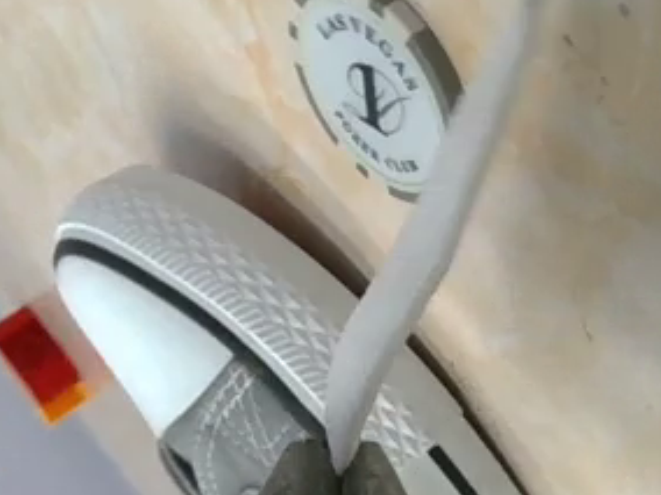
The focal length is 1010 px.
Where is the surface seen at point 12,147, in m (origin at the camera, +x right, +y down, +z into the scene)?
(-0.129, -0.040, 0.417)

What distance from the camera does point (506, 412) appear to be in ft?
0.629

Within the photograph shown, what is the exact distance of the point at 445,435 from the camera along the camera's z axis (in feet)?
0.650

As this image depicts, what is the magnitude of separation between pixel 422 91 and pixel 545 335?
0.150ft

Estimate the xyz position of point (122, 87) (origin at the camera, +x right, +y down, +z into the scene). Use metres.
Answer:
(-0.053, -0.041, 0.265)

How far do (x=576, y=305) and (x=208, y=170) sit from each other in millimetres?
120

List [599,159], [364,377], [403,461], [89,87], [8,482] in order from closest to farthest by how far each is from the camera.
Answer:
[599,159], [364,377], [403,461], [89,87], [8,482]

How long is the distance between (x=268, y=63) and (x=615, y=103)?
8.4 cm

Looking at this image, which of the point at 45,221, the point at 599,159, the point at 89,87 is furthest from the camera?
the point at 45,221

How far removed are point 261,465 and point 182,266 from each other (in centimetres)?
4.4

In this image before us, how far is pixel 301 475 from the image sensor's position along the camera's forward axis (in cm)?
12.2

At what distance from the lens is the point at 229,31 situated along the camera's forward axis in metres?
0.196

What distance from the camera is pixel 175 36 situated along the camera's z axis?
0.218m

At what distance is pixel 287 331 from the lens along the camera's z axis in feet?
0.654

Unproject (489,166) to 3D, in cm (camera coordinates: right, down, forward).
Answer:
(2.3, -1.2, 14.7)

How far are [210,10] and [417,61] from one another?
6.5 centimetres

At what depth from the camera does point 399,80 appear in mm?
152

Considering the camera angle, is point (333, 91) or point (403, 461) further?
point (403, 461)

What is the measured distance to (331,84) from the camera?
0.169 m

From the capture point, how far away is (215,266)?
206 mm

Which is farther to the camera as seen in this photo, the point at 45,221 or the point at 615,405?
the point at 45,221

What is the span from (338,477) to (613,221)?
0.050 metres

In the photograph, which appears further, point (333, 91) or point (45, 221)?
point (45, 221)
